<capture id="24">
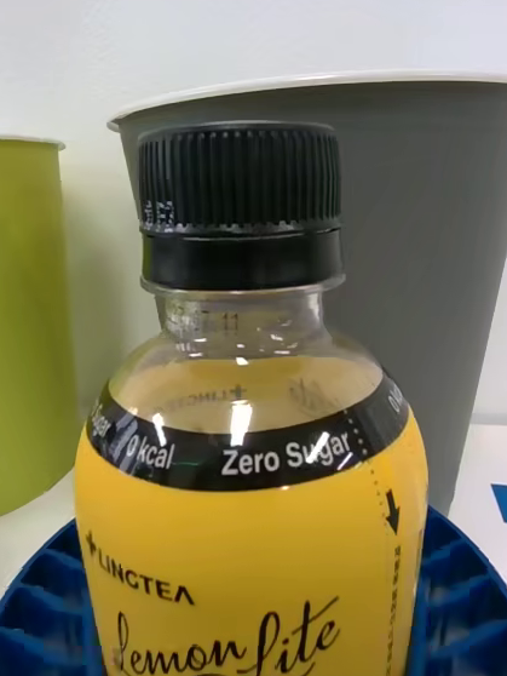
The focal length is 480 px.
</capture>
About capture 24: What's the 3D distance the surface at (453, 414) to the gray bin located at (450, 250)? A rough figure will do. 8 cm.
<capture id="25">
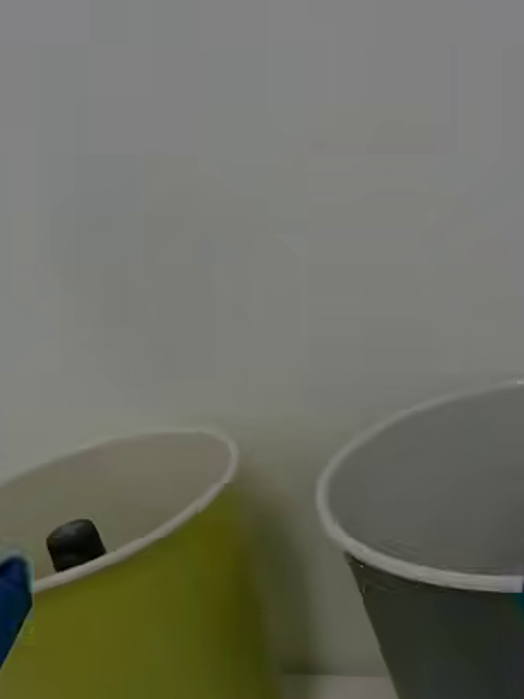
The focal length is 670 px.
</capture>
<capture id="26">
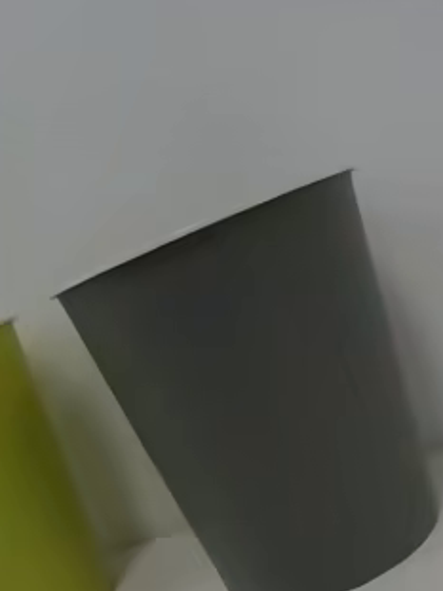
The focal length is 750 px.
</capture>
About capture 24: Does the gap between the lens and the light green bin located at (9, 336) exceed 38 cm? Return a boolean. False
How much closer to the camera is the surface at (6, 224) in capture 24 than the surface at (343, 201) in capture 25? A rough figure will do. 13 cm.
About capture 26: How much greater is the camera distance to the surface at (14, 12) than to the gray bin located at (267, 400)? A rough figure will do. 18 cm.
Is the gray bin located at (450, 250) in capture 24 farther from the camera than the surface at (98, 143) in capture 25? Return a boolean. False
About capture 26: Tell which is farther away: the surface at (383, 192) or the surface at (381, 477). The surface at (383, 192).
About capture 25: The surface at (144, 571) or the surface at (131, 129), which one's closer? The surface at (144, 571).
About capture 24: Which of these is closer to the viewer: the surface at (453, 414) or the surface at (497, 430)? The surface at (453, 414).
